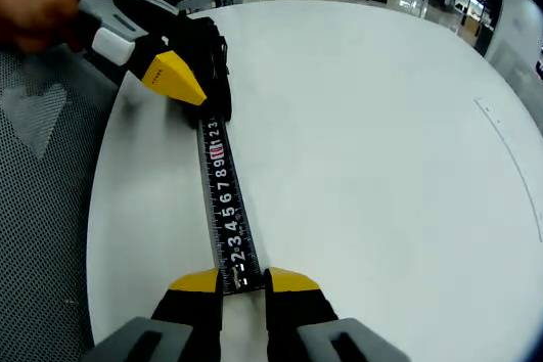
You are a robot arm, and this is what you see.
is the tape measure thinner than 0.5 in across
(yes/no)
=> no
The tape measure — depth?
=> about 4.7 in
